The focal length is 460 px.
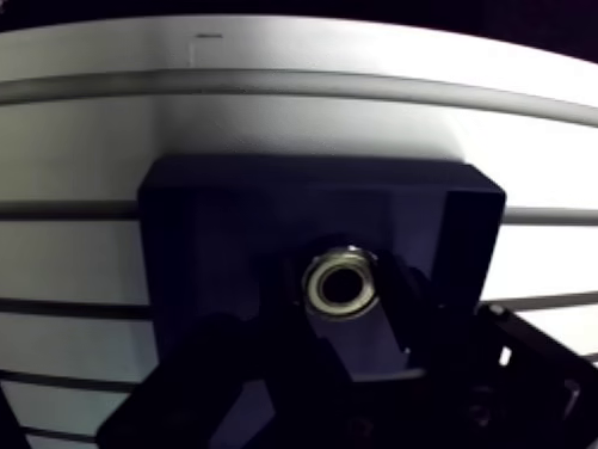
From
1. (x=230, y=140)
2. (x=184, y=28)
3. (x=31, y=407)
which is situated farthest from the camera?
(x=31, y=407)

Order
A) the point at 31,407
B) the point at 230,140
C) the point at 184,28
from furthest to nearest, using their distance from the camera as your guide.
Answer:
the point at 31,407
the point at 230,140
the point at 184,28

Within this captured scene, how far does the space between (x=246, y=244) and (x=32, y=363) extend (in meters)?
0.14

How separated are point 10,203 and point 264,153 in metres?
0.11

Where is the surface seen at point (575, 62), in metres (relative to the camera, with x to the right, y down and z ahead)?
(0.120, -0.069, 0.162)

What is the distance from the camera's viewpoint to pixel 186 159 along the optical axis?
15.8 cm

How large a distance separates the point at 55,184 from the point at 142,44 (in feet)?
0.21

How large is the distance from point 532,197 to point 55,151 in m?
0.20

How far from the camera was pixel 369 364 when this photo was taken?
0.21 m

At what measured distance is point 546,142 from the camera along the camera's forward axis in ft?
0.58

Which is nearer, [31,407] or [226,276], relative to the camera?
[226,276]

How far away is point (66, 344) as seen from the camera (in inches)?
7.75

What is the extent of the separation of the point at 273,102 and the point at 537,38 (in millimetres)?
112

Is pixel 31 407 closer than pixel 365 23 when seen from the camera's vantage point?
No

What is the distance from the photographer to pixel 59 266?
178 mm

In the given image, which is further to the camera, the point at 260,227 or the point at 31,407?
the point at 31,407

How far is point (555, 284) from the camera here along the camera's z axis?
212 millimetres

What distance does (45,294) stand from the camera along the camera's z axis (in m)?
0.18

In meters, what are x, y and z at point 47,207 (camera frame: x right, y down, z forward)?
(-0.105, -0.008, 0.171)

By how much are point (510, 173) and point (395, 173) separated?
0.06 metres

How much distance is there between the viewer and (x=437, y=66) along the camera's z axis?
158 millimetres

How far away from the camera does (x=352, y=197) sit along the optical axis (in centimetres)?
17.2

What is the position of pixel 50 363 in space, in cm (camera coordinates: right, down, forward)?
(-12.6, 7.2, 20.2)
